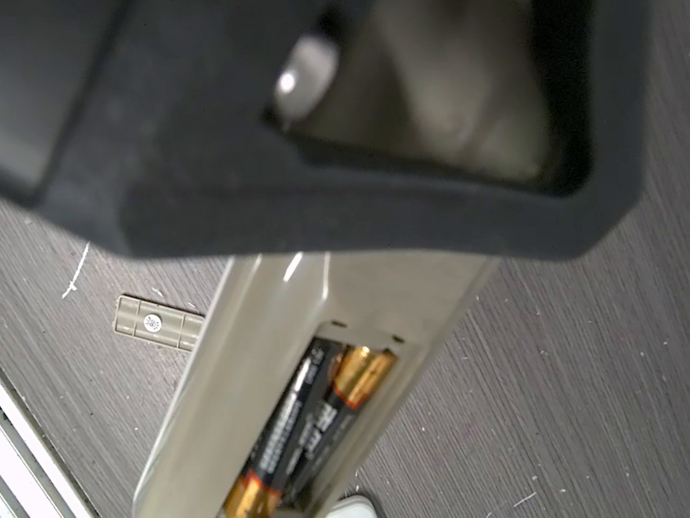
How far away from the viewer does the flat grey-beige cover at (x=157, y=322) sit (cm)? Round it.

25

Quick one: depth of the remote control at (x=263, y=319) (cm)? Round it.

7

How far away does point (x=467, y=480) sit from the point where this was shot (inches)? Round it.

12

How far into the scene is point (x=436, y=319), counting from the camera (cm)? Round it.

8

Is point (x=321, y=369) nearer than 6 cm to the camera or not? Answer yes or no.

No.

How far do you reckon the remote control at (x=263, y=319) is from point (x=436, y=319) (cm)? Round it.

3

